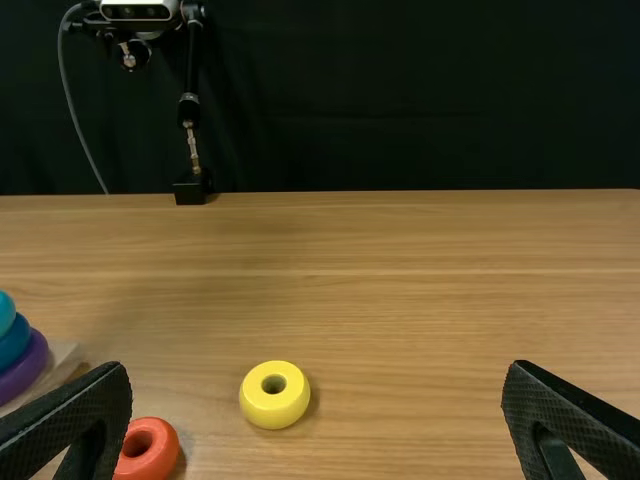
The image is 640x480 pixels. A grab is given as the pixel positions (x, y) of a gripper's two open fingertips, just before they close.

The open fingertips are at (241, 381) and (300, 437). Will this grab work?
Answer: Yes

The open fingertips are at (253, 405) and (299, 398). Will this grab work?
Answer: No

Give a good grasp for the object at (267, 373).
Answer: [[226, 410], [325, 393]]

